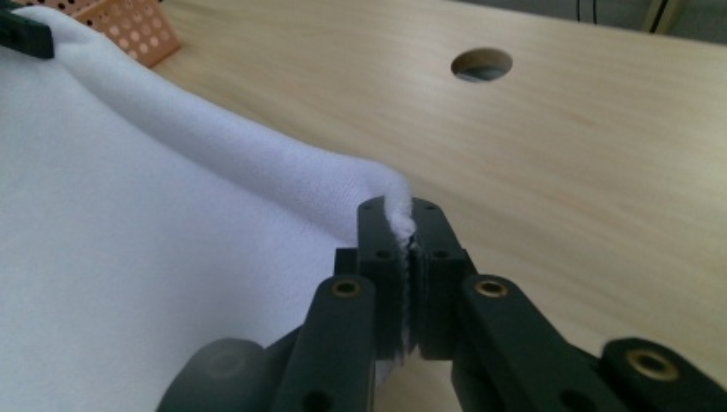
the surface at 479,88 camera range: 29.1 centimeters
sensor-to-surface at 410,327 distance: 8.5 centimeters
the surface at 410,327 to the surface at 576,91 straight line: 25.5 centimeters
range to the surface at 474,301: 6.6 centimeters
